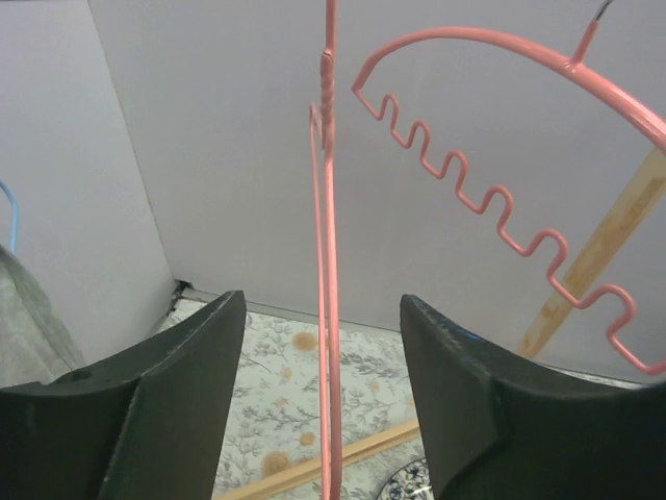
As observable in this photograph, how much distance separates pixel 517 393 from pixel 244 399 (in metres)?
0.603

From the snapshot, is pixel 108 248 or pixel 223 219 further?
pixel 223 219

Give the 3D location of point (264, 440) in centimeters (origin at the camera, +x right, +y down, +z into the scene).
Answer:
(-8.4, 26.1, 56.9)

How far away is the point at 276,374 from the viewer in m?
0.645

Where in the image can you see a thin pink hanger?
(331, 313)

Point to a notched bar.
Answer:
[489,198]

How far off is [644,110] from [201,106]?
0.475 metres

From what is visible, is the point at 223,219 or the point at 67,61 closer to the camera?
the point at 67,61

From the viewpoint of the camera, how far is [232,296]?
140 millimetres

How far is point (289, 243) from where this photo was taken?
0.656m

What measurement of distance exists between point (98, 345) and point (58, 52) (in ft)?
1.276

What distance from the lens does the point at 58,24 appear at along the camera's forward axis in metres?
0.427

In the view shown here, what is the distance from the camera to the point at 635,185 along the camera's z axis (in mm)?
348

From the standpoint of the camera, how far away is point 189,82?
50.9cm

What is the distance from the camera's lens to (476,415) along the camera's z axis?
0.254 feet

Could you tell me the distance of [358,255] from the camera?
0.645 m

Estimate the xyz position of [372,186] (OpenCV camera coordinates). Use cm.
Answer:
(6.4, -9.1, 55.8)

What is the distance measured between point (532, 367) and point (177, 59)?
533 mm
